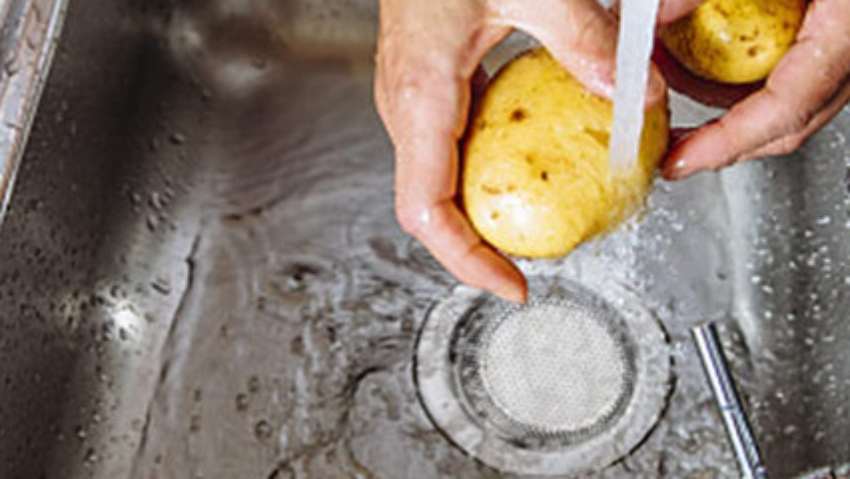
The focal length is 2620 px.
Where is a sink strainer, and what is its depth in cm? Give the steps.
Position in the image: (543, 378)
Edges: (416, 372), (673, 382)
Apparent span = √((673 - 416)² + (382 - 372)²) = 257 px
Actual span ≈ 11.0 cm
Depth = focal length × actual span / apparent span = 2620 × 11.0 / 257 = 112.1 cm
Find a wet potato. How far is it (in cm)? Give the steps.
Position in the image: (549, 160)
Edges: (543, 48), (551, 256)
Apparent span = √((551 - 543)² + (256 - 48)²) = 208 px
Actual span ≈ 7.6 cm
Depth = focal length × actual span / apparent span = 2620 × 7.6 / 208 = 95.7 cm
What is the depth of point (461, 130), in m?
0.960
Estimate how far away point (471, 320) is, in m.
1.137
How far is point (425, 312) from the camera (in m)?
1.139
